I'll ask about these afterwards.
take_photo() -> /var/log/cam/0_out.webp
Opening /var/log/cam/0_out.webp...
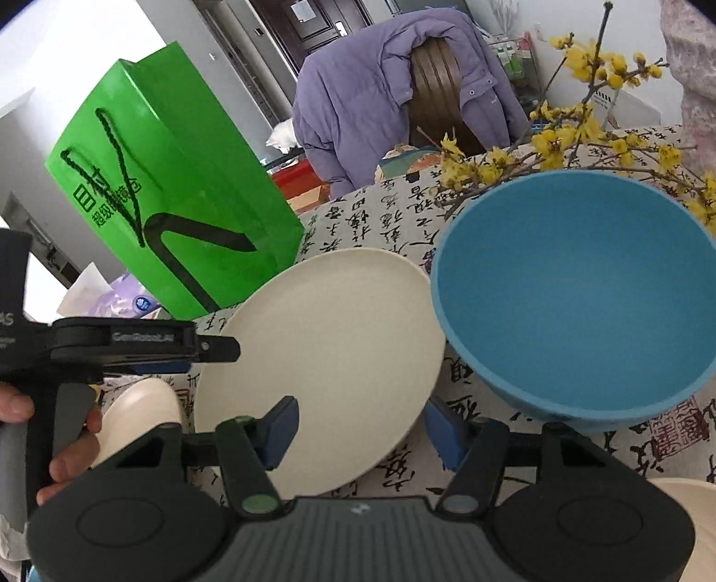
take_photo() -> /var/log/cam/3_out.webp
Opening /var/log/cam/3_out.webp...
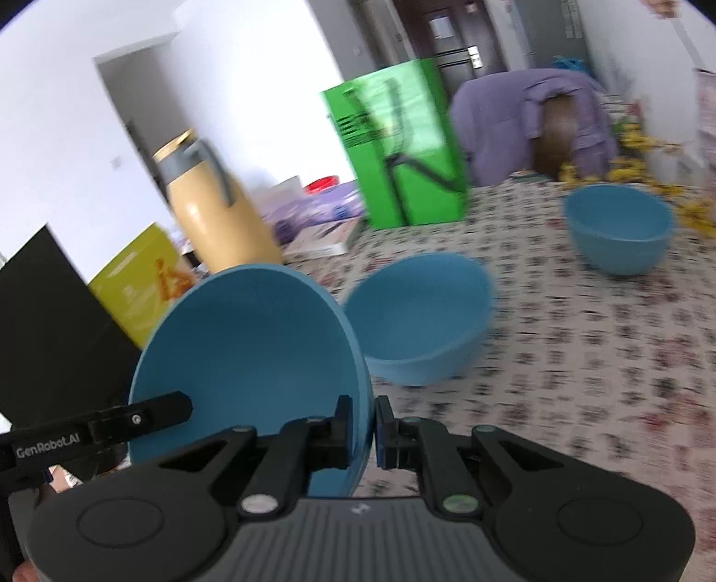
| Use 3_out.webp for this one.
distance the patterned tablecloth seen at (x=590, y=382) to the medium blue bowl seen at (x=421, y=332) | 18 cm |
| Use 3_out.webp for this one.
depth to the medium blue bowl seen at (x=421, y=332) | 36 cm |
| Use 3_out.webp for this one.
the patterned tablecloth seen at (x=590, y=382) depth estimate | 24 cm |
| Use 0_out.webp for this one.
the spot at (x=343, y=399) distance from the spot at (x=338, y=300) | 8 cm |
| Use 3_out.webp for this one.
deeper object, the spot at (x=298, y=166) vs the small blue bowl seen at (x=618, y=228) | The spot at (x=298, y=166) |
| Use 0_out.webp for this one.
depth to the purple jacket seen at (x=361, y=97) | 77 cm |
